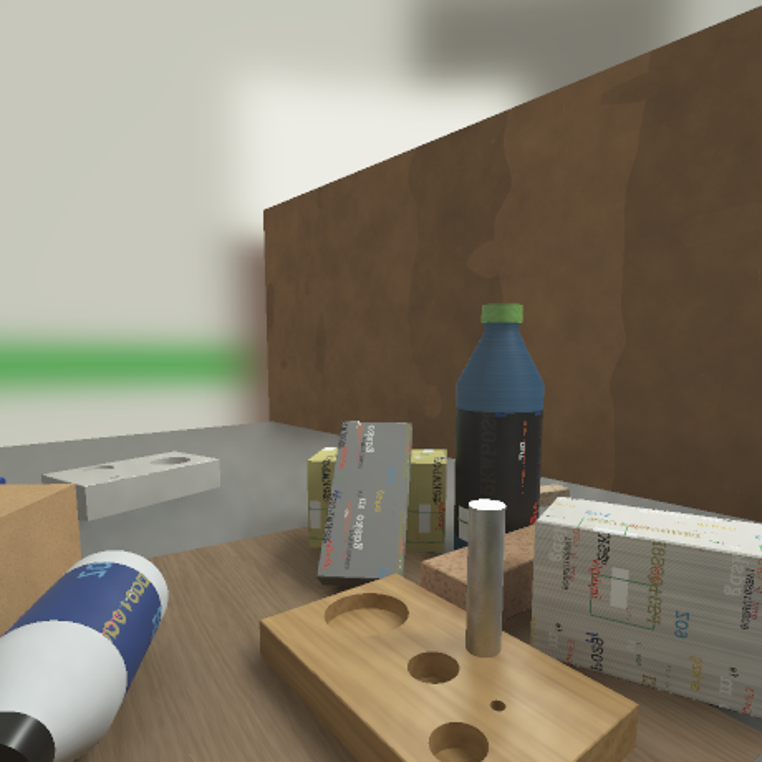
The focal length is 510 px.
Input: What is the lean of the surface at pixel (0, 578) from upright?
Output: 0°
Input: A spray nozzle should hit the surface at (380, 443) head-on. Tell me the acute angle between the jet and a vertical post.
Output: 48°
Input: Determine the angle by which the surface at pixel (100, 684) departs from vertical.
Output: 16°
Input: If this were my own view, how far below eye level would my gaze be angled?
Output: 3°
